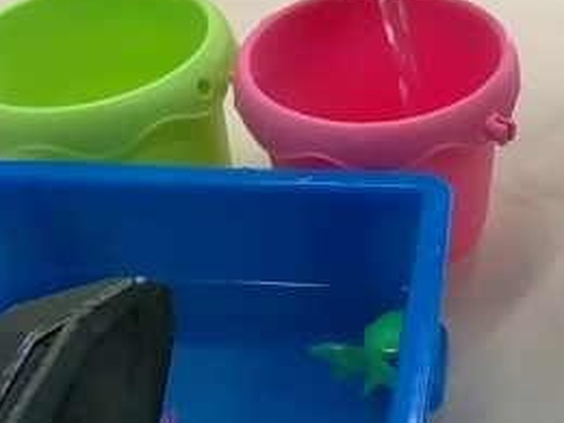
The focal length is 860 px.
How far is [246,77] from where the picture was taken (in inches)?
14.13

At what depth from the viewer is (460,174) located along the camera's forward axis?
33.7 cm

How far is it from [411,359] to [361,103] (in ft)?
0.650

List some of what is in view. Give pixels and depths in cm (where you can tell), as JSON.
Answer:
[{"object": "pink bucket", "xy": [374, 100], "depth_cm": 41.5}, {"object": "green bucket", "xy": [94, 74]}]

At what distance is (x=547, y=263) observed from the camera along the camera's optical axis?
15.07 inches

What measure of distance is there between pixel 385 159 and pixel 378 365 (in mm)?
77

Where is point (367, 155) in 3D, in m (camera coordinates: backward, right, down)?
(-0.320, 0.032, -0.021)

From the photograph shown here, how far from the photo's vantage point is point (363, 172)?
0.316 m

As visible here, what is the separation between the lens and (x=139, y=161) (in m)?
0.361

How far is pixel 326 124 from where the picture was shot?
0.324 meters

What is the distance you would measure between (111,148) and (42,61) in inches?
3.71

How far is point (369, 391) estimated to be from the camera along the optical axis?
323 mm

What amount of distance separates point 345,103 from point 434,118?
98 millimetres

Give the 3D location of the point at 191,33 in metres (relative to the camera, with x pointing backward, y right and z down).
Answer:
(-0.426, -0.041, -0.085)

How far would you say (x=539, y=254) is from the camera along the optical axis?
0.387 meters
